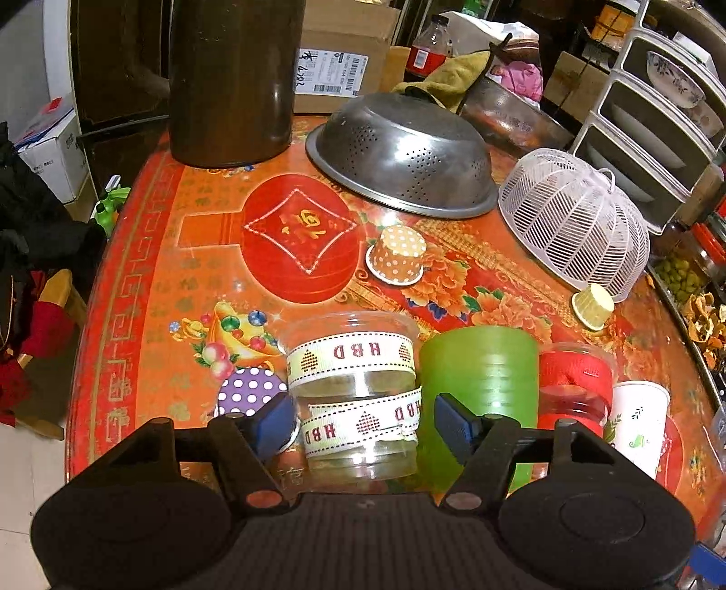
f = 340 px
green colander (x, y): no green colander in view
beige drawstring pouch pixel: not found
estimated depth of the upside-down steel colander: 32.1 centimetres
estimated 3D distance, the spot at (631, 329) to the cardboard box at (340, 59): 53.2 centimetres
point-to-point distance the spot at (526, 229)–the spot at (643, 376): 22.2 centimetres
